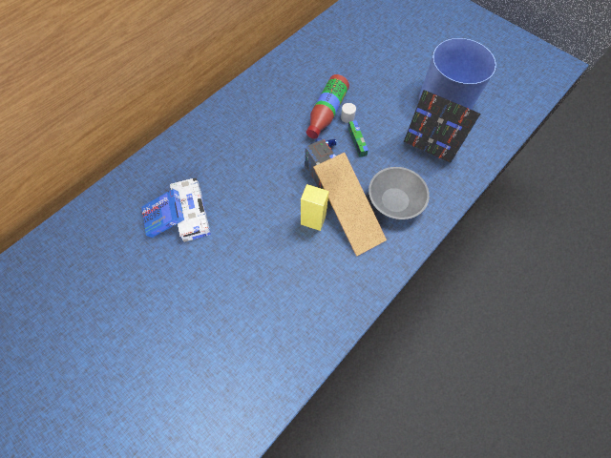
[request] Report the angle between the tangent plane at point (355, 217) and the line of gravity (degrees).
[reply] 66
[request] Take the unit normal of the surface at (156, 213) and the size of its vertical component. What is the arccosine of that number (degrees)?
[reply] 26
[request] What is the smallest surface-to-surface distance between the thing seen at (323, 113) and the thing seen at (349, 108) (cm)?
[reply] 0.9
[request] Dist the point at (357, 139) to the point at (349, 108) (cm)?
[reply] 8.4
